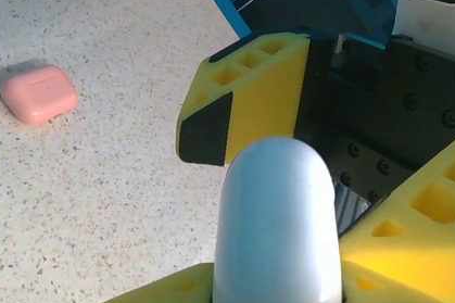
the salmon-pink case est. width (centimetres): 5
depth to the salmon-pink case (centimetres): 35
